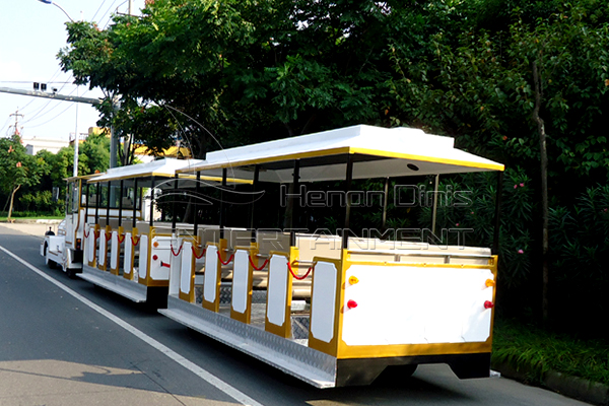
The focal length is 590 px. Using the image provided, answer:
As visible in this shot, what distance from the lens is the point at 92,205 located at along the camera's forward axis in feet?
47.6

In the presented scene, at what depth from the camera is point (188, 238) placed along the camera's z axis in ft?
28.3

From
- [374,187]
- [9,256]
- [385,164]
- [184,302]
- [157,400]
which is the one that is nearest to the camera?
[157,400]

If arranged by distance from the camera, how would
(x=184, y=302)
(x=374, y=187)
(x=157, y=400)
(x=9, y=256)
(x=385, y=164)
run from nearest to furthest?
(x=157, y=400) → (x=385, y=164) → (x=184, y=302) → (x=374, y=187) → (x=9, y=256)

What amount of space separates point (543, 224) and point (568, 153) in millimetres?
1299

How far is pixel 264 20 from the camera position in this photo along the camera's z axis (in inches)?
472

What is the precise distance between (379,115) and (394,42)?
148 cm

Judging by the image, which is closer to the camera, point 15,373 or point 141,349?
point 15,373

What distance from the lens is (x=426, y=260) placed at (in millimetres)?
5664

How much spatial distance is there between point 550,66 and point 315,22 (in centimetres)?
506

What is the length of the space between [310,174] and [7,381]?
474 centimetres

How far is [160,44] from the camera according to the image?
40.4 ft

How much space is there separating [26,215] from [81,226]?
1925 inches

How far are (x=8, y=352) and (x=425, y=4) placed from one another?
9887 millimetres

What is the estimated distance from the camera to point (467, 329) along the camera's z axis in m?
5.76

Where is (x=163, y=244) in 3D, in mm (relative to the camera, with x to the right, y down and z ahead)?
(-2350, 687, 9812)

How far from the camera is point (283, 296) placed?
6.02 meters

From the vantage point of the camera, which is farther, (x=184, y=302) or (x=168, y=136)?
(x=168, y=136)

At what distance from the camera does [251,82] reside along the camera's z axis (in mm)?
11992

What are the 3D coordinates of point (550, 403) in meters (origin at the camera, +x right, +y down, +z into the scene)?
(2.46, 2.01, 5.88)

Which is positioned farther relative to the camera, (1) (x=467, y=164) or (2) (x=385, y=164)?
(2) (x=385, y=164)

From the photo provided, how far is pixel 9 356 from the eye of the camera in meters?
6.68

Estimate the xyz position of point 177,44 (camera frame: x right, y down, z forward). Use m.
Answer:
(-2.61, -3.25, 12.02)
